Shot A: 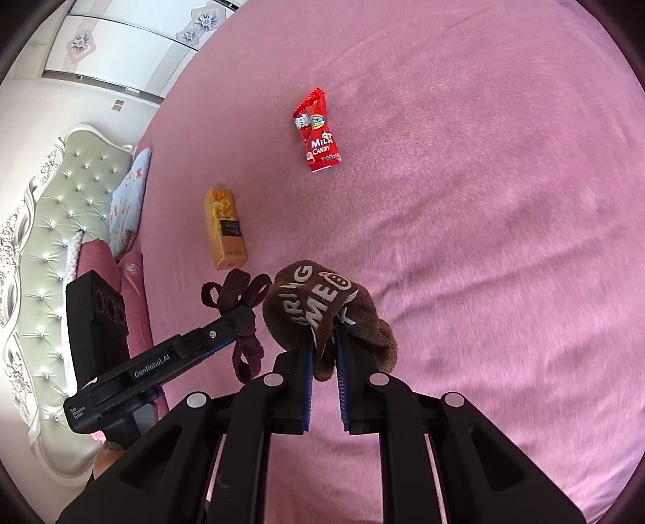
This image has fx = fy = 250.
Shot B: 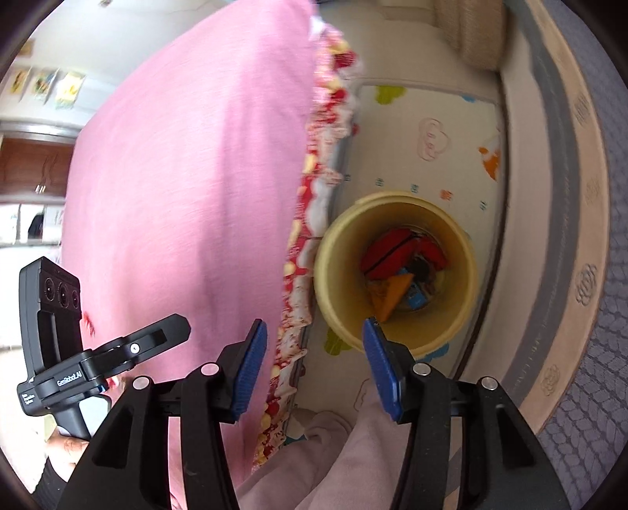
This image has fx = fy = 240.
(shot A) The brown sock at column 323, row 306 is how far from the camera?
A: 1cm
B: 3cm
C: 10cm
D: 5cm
C: 10cm
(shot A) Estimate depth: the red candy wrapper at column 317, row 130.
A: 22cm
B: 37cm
A: 22cm
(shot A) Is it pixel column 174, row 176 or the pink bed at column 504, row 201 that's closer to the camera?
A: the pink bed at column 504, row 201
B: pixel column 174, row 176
A: the pink bed at column 504, row 201
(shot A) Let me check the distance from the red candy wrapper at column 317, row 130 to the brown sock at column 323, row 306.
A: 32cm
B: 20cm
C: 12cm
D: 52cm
B: 20cm
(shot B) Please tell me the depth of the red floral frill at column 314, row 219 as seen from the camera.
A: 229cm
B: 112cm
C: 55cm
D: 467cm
C: 55cm
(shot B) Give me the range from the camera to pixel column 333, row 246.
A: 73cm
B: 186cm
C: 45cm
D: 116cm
C: 45cm
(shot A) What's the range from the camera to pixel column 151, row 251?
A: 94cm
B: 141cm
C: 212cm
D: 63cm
D: 63cm
